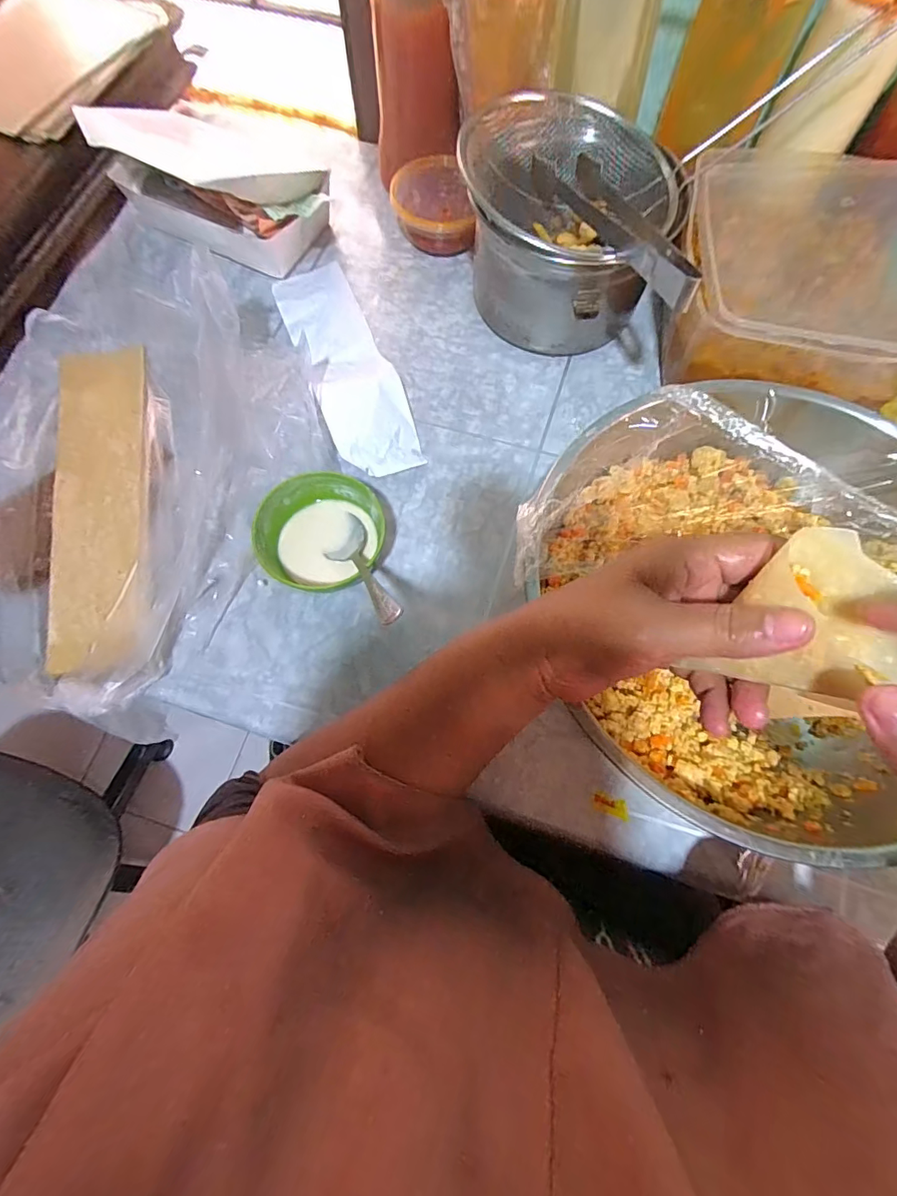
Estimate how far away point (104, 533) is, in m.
0.37
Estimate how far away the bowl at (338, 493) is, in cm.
37.0
